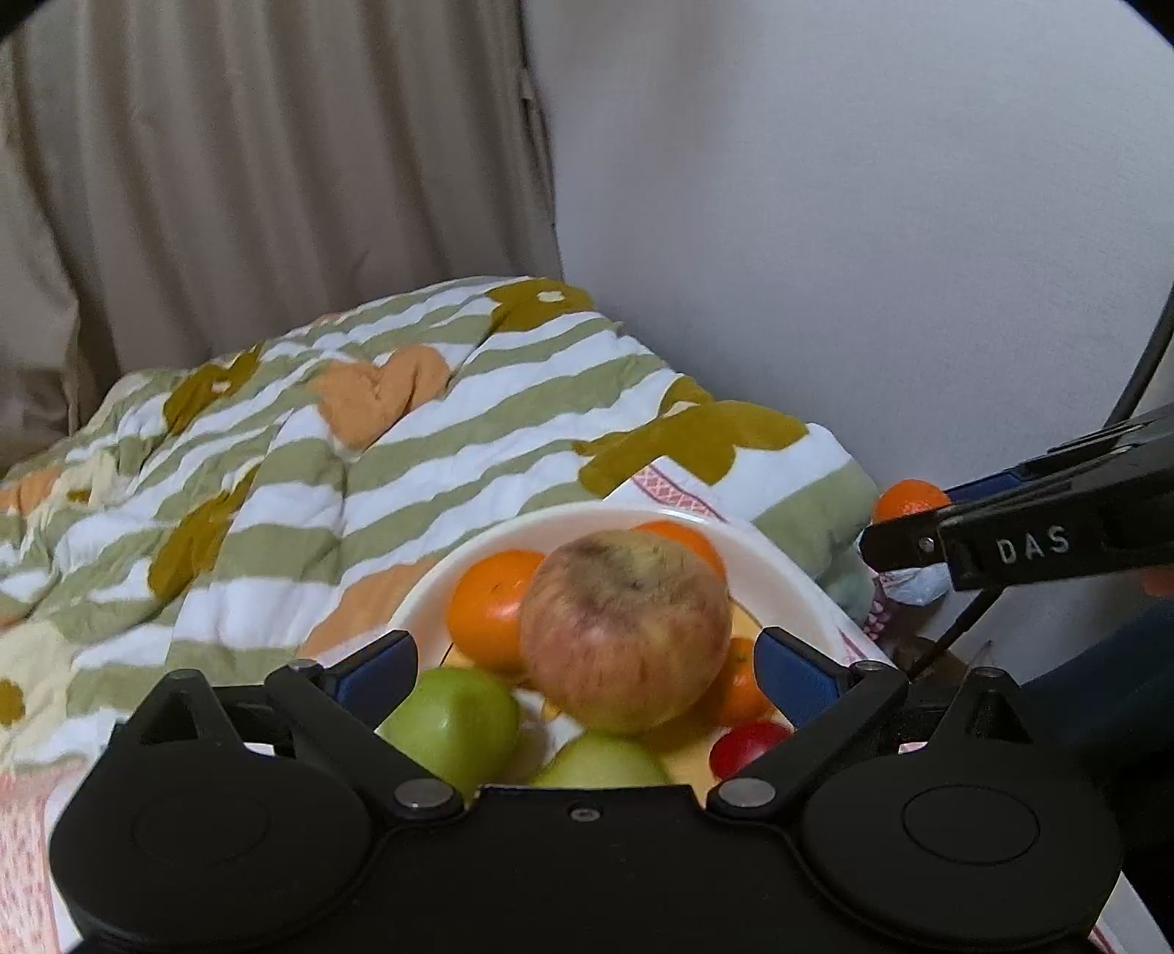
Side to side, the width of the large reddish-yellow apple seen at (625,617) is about 2.6 inches.
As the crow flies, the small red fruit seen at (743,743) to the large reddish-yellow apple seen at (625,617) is 3.3 inches.
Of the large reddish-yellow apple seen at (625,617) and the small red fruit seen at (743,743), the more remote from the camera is the small red fruit.
